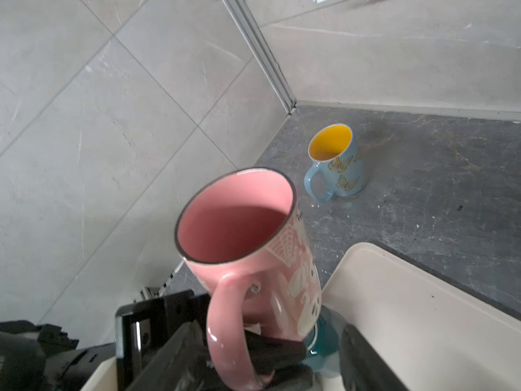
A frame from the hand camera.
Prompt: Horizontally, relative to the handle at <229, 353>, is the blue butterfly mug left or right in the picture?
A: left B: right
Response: B

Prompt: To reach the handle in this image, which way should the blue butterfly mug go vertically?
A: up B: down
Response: B

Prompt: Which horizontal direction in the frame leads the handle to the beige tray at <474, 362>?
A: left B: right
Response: B

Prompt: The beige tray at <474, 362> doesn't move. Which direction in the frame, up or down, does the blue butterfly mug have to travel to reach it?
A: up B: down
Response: B

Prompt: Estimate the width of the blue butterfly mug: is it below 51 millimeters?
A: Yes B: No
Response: B

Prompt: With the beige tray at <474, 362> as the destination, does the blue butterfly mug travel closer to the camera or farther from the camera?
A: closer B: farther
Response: A

